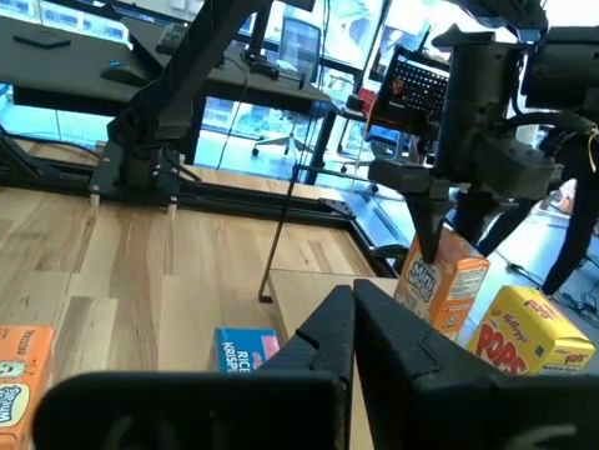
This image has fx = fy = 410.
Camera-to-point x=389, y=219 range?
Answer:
301.3 centimeters
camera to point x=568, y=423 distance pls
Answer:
3.5 centimeters
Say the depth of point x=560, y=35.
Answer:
32.0 centimeters
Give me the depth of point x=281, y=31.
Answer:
325.1 centimeters
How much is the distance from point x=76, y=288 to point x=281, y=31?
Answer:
324.2 centimeters
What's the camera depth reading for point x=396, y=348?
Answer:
6.7 centimeters
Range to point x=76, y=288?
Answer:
44.3 centimeters
